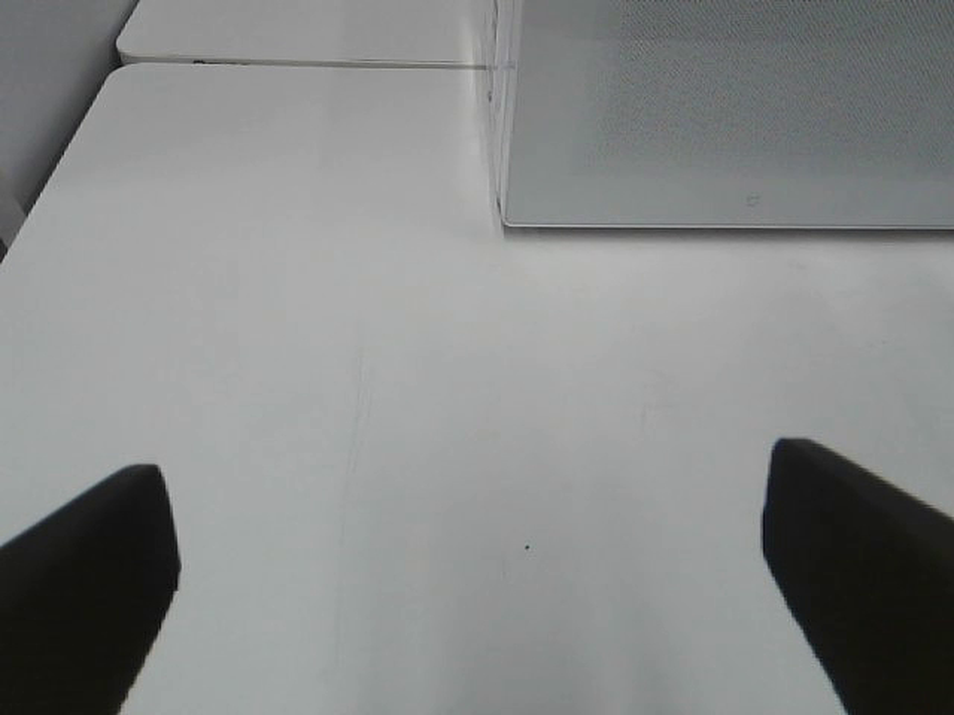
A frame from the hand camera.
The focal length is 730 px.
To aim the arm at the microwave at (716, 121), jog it 5 inches right and 1 inch up.
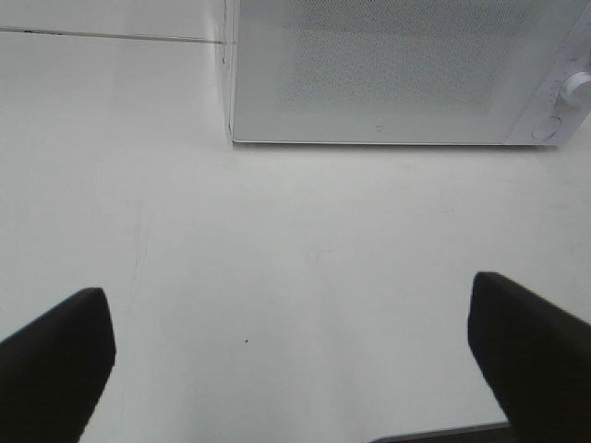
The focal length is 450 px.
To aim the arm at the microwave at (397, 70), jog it 4 inches right and 1 inch up.
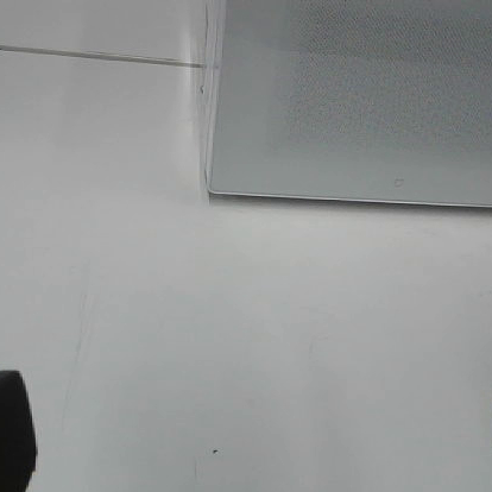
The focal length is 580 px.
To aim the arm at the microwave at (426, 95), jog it 4 inches right and 1 inch up.
